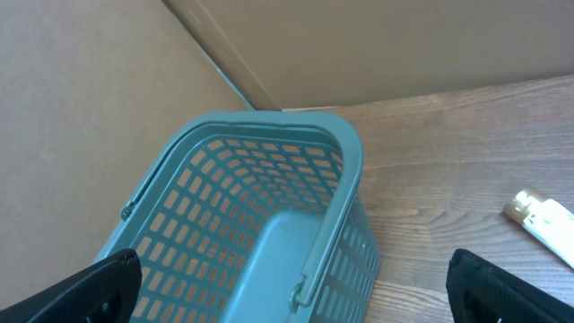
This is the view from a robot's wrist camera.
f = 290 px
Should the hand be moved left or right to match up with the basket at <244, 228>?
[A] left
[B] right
A
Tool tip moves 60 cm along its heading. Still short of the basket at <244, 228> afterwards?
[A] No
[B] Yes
A
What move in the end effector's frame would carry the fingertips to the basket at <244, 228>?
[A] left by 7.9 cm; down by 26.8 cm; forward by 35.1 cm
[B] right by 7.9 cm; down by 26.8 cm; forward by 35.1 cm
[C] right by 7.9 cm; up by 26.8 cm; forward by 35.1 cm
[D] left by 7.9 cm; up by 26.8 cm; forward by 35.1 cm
A
